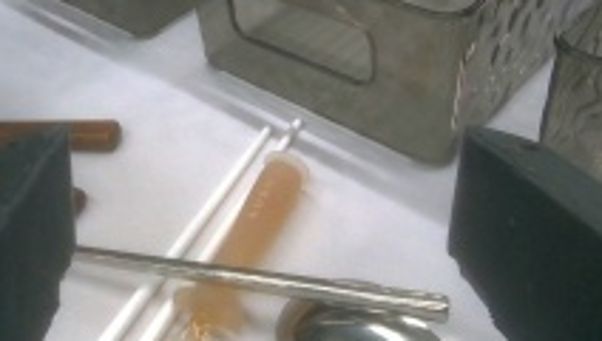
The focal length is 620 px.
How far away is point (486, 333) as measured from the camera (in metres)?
0.222

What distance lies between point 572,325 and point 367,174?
199 millimetres

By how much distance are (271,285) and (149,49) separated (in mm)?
197

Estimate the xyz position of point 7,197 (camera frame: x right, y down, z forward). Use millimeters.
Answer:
(-37, 4, 73)

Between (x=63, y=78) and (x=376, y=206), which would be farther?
(x=63, y=78)

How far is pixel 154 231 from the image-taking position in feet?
0.851

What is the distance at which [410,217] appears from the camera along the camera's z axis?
0.854 feet

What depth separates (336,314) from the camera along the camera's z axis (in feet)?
0.729

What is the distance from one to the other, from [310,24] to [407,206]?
9.4 cm

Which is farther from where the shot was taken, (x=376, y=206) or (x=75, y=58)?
(x=75, y=58)

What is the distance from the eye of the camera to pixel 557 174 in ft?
0.289

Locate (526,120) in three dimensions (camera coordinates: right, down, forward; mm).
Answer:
(101, -23, 299)

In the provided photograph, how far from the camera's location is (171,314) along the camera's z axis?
0.754 ft

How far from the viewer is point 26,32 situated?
1.277ft

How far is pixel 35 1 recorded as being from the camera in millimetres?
422

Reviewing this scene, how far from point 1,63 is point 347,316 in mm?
275

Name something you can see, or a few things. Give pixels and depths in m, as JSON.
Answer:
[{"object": "spoon", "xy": [373, 339], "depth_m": 0.214}]

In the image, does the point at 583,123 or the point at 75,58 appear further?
the point at 75,58
